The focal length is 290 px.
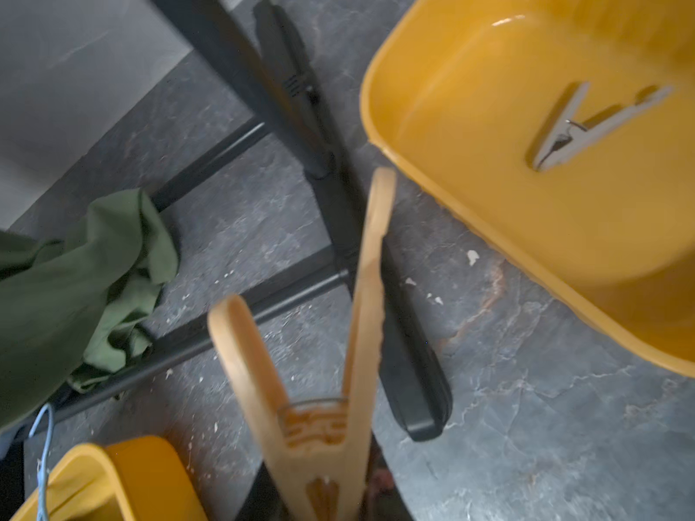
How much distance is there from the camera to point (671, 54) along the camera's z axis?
0.191 m

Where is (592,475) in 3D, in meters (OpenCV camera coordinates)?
(0.145, 0.119, 0.183)

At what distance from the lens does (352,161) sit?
0.269 meters

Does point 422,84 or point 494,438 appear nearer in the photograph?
point 494,438

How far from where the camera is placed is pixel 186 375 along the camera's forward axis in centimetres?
29.3

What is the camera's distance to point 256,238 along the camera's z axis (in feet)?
0.953

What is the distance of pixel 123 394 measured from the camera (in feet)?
1.048

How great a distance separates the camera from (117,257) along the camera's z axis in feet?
0.819

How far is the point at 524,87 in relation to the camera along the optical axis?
0.742 ft

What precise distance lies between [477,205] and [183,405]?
1.063ft

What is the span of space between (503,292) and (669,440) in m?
0.108

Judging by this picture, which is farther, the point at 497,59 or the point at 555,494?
the point at 497,59

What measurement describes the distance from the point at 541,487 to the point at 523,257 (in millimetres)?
141

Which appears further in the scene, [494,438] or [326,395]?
[326,395]

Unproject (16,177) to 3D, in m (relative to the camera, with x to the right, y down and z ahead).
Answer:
(-0.521, -0.122, 0.425)

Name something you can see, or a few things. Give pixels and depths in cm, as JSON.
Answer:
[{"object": "pale clothespin", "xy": [577, 143], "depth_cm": 20.0}, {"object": "floor", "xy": [514, 451], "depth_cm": 19.6}, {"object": "small tray", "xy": [623, 217], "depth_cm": 19.5}]

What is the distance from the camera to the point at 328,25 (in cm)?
30.5

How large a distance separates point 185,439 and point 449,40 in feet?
1.341
